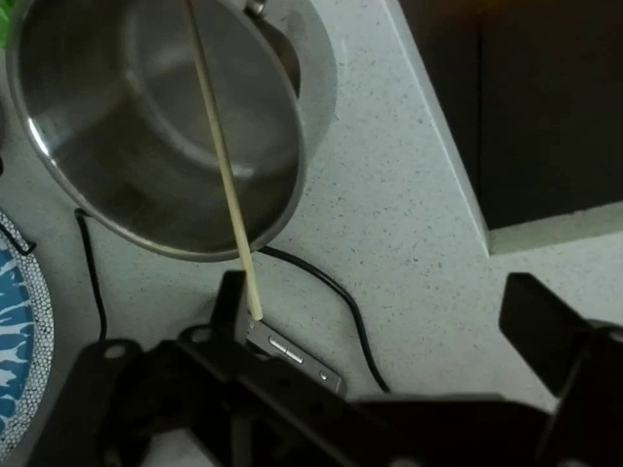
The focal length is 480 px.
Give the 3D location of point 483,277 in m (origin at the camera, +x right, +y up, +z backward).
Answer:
(0.135, -0.035, -0.384)

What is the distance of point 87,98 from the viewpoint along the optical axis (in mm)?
303

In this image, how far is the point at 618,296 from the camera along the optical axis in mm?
364

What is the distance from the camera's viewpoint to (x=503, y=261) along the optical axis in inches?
14.64

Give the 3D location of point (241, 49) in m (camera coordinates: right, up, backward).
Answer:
(-0.047, 0.124, -0.318)

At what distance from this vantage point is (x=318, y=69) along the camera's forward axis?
1.032ft

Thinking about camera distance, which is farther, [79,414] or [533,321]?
[533,321]

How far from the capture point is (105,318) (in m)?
0.553

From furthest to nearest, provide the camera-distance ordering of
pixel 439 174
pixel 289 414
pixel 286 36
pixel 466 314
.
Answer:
pixel 466 314 → pixel 439 174 → pixel 286 36 → pixel 289 414

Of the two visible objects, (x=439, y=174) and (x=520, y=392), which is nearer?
(x=439, y=174)

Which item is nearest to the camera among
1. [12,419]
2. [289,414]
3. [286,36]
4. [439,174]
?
[289,414]

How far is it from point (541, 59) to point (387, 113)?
0.626m

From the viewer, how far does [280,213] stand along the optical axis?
11.33 inches

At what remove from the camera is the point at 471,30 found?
2.653ft

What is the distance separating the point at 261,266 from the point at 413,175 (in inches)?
6.50

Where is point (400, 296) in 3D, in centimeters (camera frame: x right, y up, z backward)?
(7.6, -5.5, -41.5)

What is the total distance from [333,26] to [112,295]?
0.390 meters

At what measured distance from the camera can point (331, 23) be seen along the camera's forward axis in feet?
0.976

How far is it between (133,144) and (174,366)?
26.0cm

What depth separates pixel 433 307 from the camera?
0.413m

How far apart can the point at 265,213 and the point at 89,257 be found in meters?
0.282

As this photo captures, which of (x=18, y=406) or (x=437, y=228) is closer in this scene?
(x=437, y=228)

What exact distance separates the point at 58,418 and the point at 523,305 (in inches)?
5.14
